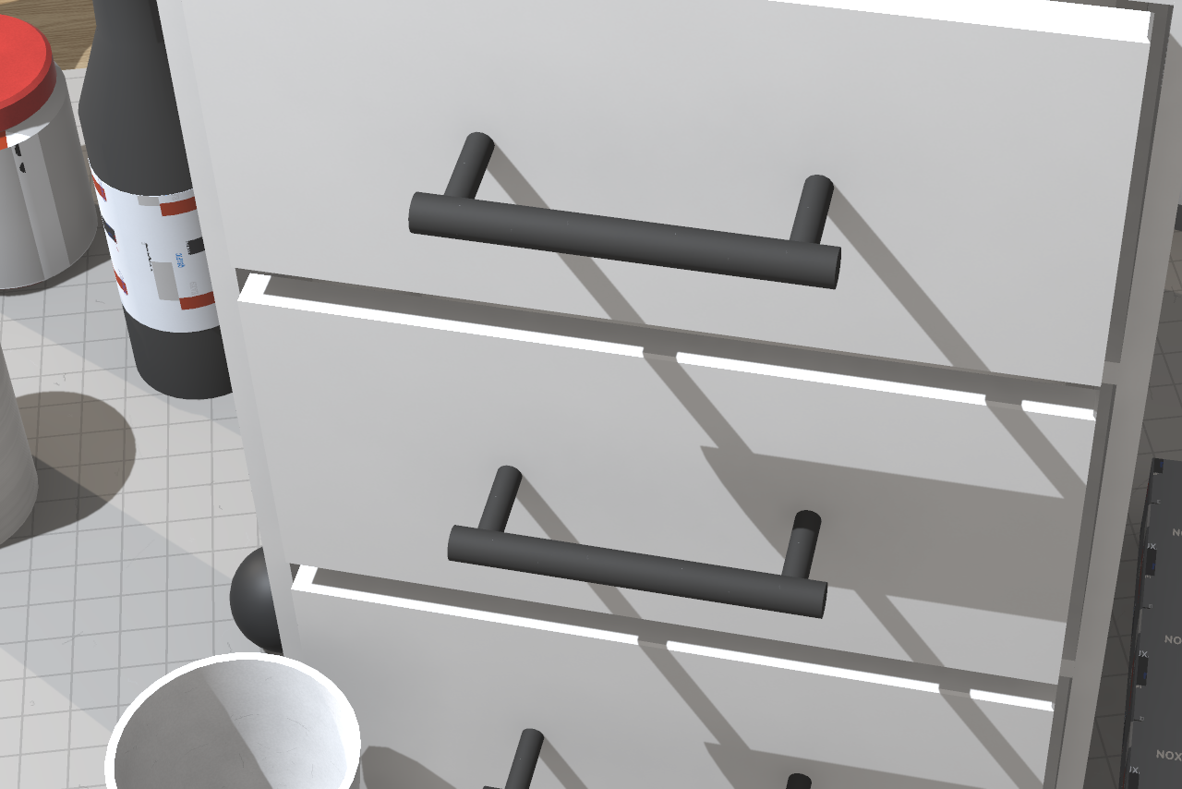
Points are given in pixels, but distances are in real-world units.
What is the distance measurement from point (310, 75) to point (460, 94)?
41mm

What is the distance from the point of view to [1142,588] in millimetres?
975

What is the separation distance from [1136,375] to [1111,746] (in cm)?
28.1

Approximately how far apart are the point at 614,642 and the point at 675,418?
112 mm

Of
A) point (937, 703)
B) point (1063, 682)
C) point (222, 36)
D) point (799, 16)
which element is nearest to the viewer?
point (799, 16)

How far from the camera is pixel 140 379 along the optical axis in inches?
44.51

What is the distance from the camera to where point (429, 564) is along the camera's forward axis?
0.851 m

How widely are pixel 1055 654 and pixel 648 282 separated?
0.183m

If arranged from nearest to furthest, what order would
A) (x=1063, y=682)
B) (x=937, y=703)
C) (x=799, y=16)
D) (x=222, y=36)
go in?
1. (x=799, y=16)
2. (x=222, y=36)
3. (x=937, y=703)
4. (x=1063, y=682)

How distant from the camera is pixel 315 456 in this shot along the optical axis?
826mm

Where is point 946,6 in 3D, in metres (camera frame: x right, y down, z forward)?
(0.087, -0.095, 0.652)

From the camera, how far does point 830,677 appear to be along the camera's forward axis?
0.845m

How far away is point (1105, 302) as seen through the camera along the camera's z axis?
70.4cm

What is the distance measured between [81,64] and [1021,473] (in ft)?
5.515

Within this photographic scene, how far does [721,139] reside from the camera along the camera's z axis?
69.4 cm

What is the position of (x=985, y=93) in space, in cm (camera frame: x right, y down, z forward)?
(9.8, -7.5, 66.3)

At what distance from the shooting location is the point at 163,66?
3.310ft

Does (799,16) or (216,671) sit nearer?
(799,16)

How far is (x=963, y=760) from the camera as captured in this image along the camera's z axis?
860 millimetres

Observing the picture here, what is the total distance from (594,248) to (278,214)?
0.114m

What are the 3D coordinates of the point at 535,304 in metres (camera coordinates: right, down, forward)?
(-0.016, -0.026, 0.755)

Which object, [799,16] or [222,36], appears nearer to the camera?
[799,16]
